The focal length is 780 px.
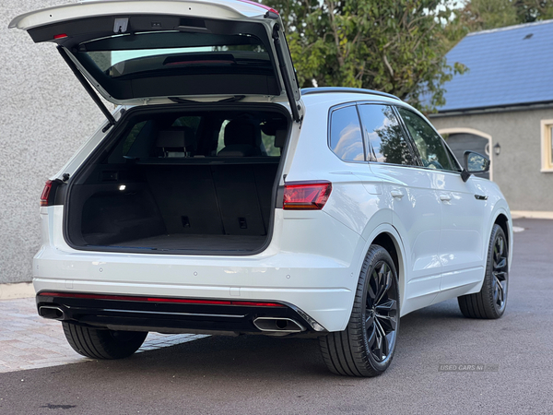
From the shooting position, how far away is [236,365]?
5.26 meters

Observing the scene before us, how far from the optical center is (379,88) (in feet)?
53.5

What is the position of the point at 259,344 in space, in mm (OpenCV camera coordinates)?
(-131, 1050, 5980)

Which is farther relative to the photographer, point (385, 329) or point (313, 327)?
point (385, 329)

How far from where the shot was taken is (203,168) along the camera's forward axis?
566 cm

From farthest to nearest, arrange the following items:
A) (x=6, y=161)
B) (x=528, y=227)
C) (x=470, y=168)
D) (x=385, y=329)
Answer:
(x=528, y=227) > (x=6, y=161) > (x=470, y=168) > (x=385, y=329)

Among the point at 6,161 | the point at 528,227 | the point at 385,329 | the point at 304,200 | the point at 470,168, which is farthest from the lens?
the point at 528,227

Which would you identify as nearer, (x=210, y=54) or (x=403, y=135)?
(x=210, y=54)

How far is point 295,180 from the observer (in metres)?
4.24

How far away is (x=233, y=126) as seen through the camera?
5703mm

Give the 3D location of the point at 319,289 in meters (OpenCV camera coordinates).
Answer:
(0.23, 0.44, 4.18)

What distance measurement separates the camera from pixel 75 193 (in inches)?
189

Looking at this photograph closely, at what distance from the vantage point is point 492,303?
6898mm

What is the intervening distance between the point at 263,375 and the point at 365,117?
183 centimetres

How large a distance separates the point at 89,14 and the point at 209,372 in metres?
2.36

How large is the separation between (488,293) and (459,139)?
2140cm

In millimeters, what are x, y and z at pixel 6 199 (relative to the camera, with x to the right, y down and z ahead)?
(-2820, -82, 8156)

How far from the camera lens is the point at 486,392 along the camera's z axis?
4.51 m

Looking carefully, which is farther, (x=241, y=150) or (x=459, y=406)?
(x=241, y=150)

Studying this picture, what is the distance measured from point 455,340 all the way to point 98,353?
2.72 meters

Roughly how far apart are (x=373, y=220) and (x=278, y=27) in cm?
129

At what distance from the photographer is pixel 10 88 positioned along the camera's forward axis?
824 cm

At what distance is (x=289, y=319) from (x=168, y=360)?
1.62 m
